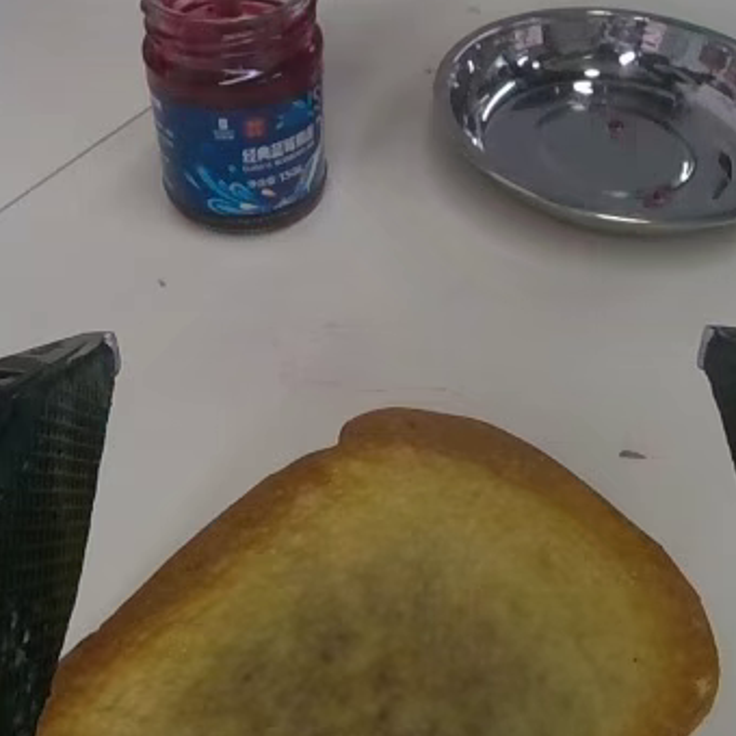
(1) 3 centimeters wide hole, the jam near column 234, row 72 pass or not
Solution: No
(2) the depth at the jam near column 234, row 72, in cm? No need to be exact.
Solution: 25 centimeters
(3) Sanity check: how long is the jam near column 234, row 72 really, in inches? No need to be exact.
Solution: 3 inches
